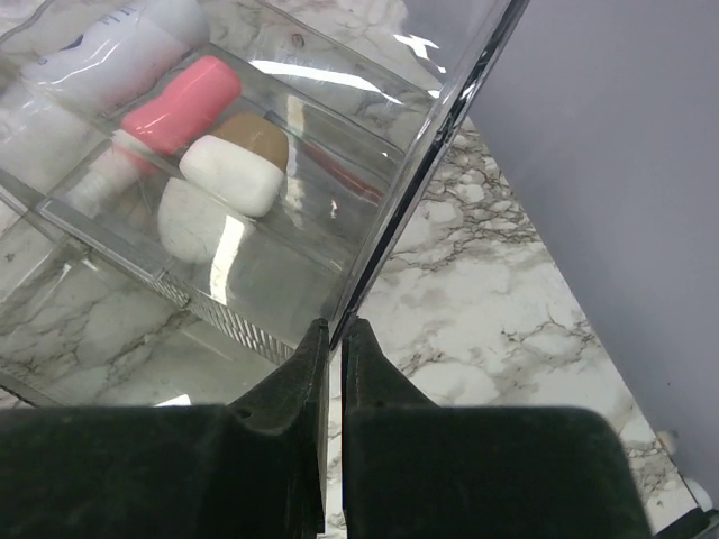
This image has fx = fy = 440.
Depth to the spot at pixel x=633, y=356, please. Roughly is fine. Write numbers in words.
Forty-two centimetres

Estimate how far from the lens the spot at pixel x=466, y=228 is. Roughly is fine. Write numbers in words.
Forty-four centimetres

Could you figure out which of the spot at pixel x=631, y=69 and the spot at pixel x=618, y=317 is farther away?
The spot at pixel x=618, y=317

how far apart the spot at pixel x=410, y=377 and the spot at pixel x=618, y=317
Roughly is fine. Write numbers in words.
Twenty-two centimetres

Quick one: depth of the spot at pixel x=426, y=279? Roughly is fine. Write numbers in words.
Forty-one centimetres

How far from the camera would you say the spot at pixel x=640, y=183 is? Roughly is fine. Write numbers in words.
Thirty-six centimetres

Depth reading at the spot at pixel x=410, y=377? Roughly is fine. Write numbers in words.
Thirty-eight centimetres

